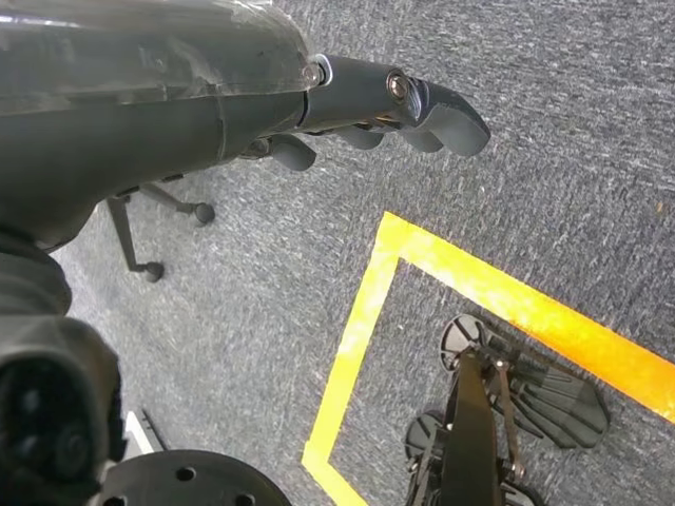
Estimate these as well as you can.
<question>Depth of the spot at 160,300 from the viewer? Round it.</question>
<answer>148 centimetres</answer>
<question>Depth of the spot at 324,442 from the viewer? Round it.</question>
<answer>98 centimetres</answer>
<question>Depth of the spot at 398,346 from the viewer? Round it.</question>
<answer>82 centimetres</answer>
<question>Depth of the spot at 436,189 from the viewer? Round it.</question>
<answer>73 centimetres</answer>
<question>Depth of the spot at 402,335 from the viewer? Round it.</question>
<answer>81 centimetres</answer>
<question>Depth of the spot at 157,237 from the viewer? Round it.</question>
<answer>147 centimetres</answer>
